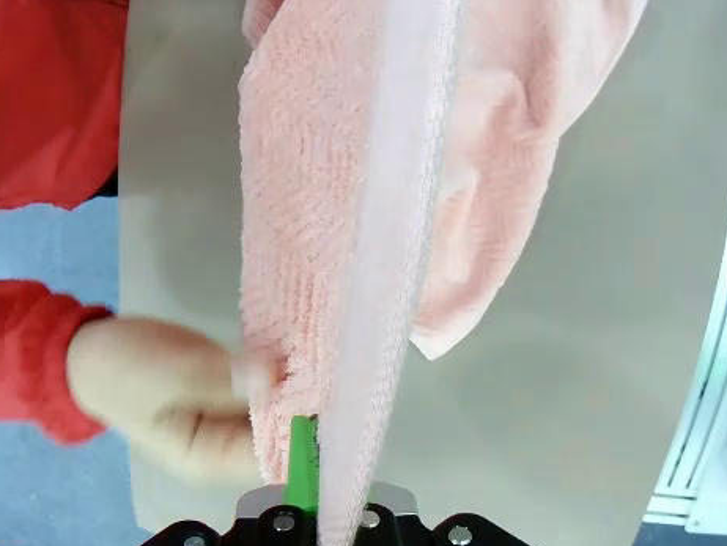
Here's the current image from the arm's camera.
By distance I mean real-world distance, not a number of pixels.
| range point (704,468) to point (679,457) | 0.046 m. |
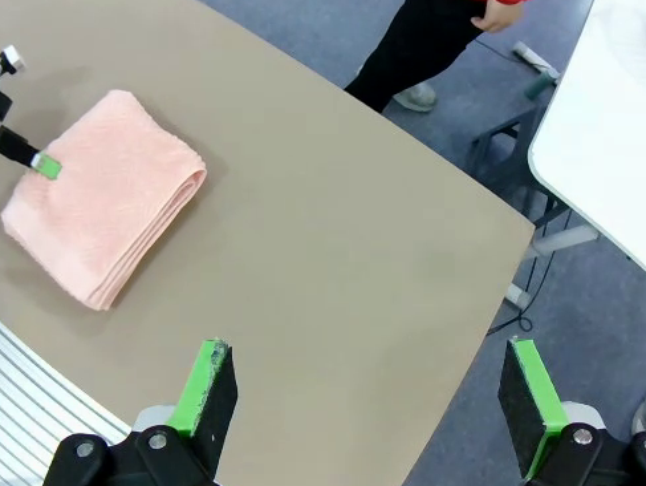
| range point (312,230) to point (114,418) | 0.469 m. |
